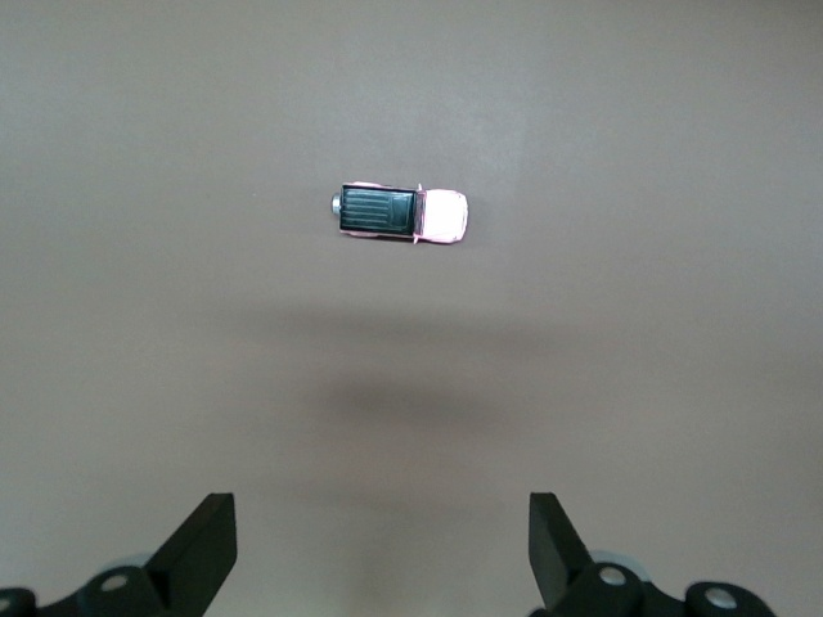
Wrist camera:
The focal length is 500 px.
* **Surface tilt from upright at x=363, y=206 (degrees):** 89
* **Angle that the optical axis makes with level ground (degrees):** 80
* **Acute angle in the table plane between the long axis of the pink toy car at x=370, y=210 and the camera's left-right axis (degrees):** 4
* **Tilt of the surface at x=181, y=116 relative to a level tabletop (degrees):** 0
